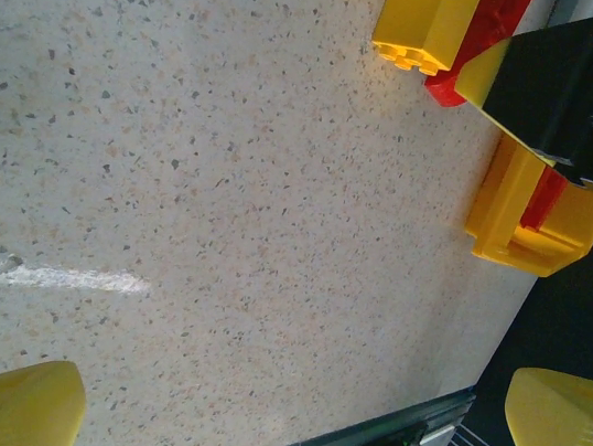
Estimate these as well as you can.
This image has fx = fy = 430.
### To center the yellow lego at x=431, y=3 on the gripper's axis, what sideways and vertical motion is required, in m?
0.063 m to the right, then 0.076 m up

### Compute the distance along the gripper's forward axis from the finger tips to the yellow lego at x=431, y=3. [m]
0.157 m

